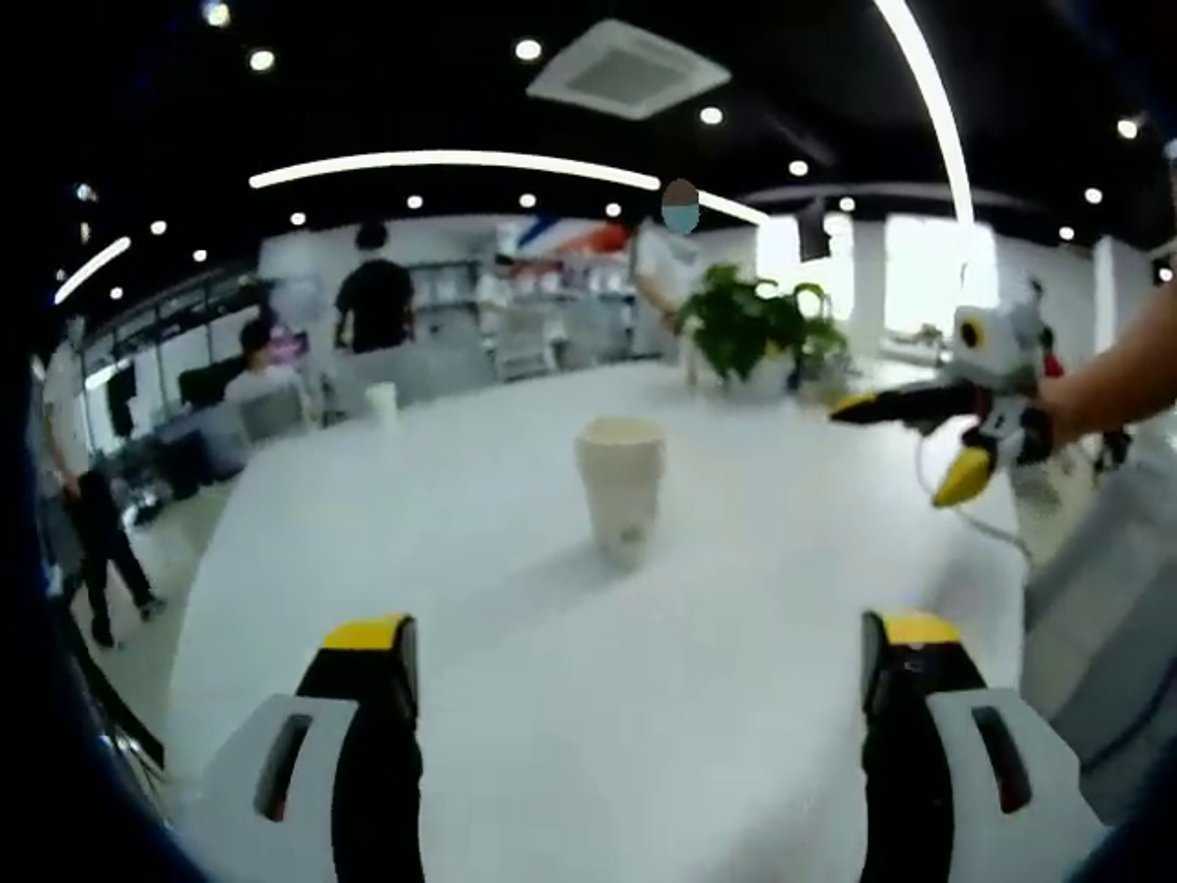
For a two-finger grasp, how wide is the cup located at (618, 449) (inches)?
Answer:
Roughly 2.1 in.
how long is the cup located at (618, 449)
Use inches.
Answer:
Roughly 4.8 in.
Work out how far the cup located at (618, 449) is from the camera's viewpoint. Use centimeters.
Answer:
Roughly 27.2 cm.
